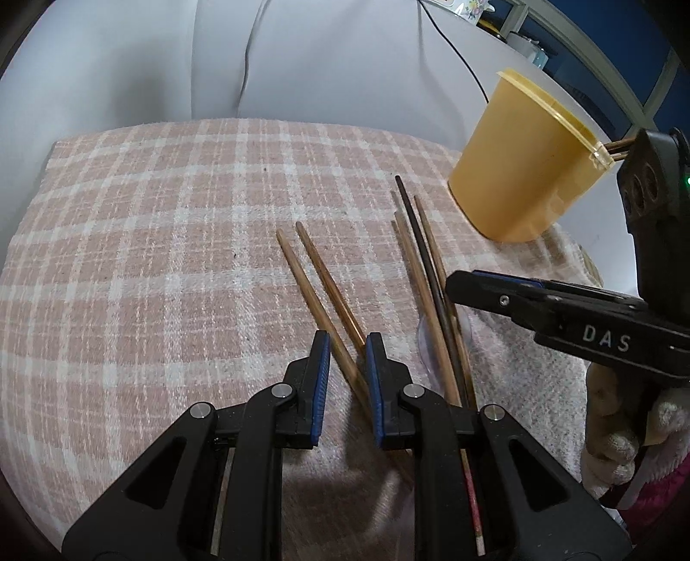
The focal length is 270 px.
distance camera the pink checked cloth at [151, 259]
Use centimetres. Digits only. 12.2
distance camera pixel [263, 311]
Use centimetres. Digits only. 12.9
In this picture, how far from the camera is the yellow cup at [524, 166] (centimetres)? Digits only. 15.9
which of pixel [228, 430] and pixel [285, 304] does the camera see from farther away pixel [285, 304]
